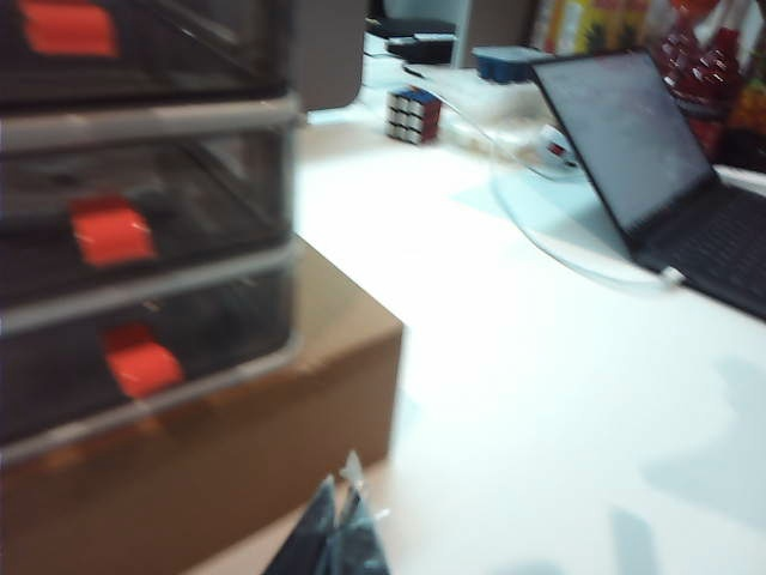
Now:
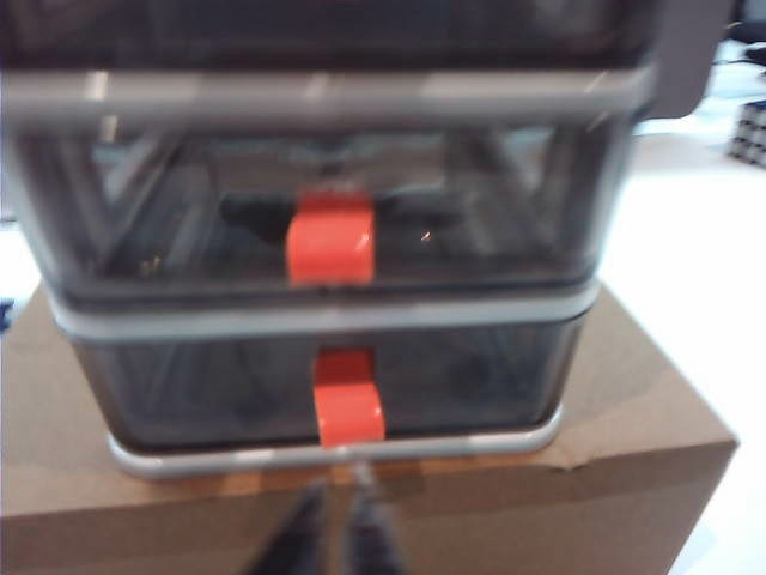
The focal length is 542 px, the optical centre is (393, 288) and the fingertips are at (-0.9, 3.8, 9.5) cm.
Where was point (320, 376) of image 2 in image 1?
[111, 347]
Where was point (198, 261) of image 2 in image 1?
out of view
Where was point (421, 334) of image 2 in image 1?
[181, 299]
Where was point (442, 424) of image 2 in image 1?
[214, 363]
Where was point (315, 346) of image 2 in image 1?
[96, 327]
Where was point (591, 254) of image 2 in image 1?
[288, 216]
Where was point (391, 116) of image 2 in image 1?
[133, 137]
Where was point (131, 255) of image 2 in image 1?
out of view
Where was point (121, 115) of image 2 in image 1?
out of view
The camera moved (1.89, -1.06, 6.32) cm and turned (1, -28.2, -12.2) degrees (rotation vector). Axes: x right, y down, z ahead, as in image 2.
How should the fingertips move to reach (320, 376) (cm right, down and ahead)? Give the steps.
In image 1: (111, 347)
Lens distortion: small
With the camera's turn undone = (111, 347) rotated by (-1, 28.2, 12.2) degrees = (392, 322)
Disparity in x = 392 - 320 = 72 px
Pixels from centre = 392 - 393 = -1 px
Depth = (focal length * move right - pixels from centre * move ahead) / disparity = (542 * 1.89 - (-1) * 6.32) / 72 = (1024.38 - (-6.32)) / 72 = 1030.7 / 72 = 14.3 cm
Right of the camera = (x - centre x) * depth / focal length = (320 - 393) * 14.3 / 542 = -1.9 cm
Down from the camera = (y - centre y) * depth / focal length = (376 - 288) * 14.3 / 542 = 2.3 cm
From the fingertips = (right, down, depth) - fingertips = (-1.9, 2.3, 14.3) - (-0.9, 3.8, 9.5) = (-1.0, -1.5, 4.8) cm
Would the fingertips close on that exact spot? no
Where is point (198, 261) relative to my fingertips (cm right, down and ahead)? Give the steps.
In image 1: out of view, so can't triangulate
Depth ≈ 12.4 cm
Right of the camera = (x - centre x) * depth / focal length = (198 - 393) * 12.4 / 542 = -4.5 cm
Down from the camera = (y - centre y) * depth / focal length = (261 - 288) * 12.4 / 542 = -0.6 cm
From the fingertips = (right, down, depth) - fingertips = (-4.5, -0.6, 12.4) - (-0.9, 3.8, 9.5) = (-3.6, -4.4, 2.9) cm
Would the fingertips close on that exact spot? no
